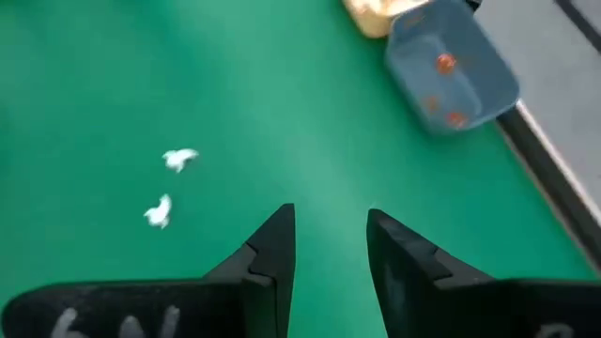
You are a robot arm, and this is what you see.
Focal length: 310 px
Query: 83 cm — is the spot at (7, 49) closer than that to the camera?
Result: yes
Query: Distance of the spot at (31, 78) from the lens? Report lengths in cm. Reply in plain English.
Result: The spot at (31, 78) sits 39.0 cm from the camera.
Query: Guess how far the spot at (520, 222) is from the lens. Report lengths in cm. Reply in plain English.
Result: The spot at (520, 222) is at a depth of 35.8 cm.
